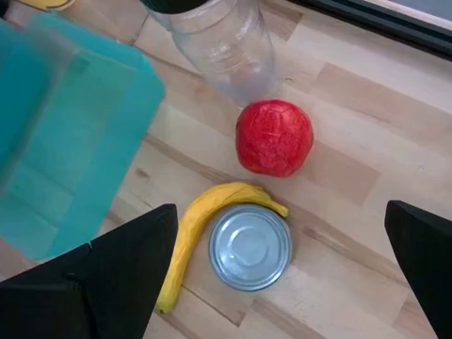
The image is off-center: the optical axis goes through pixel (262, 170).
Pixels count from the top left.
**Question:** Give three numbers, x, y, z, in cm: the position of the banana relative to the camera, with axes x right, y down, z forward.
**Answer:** (-7.0, 7.3, 33.3)

